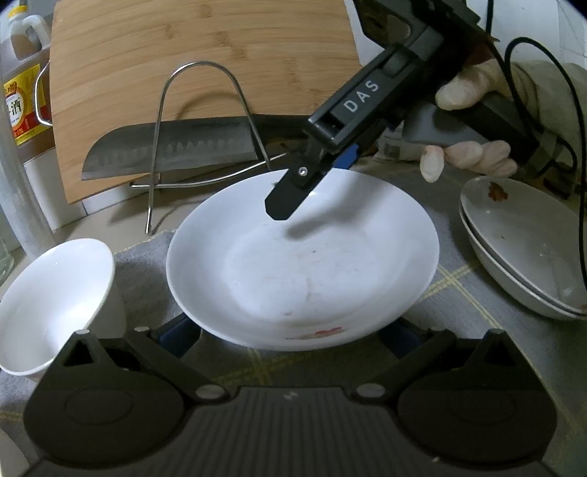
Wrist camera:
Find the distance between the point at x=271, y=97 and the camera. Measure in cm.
It's 25.1 centimeters away.
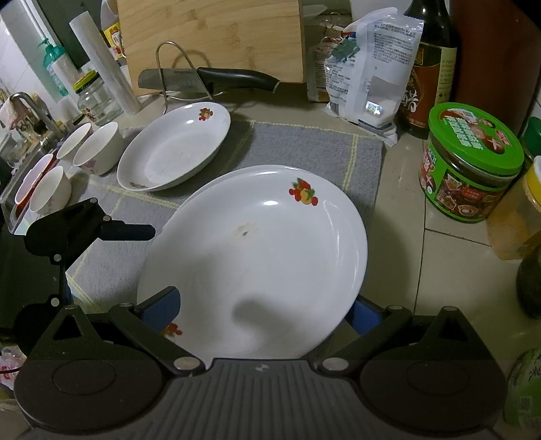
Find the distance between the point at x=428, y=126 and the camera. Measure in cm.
It's 23.3 centimeters away.
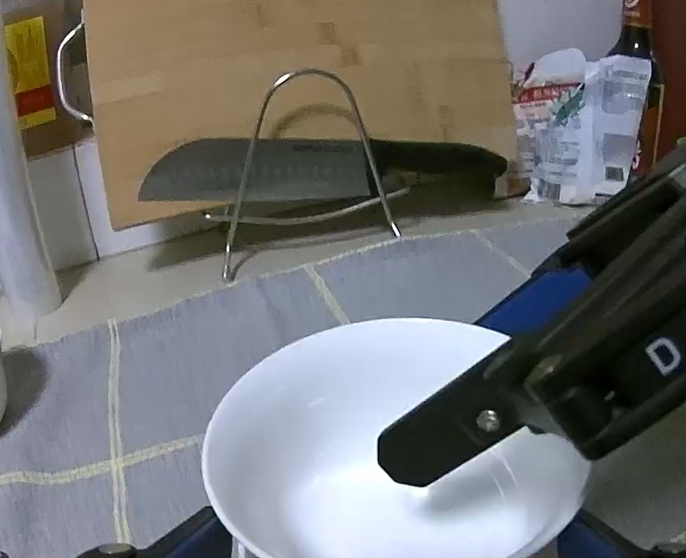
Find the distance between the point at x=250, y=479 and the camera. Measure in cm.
It's 16.5 centimeters away.
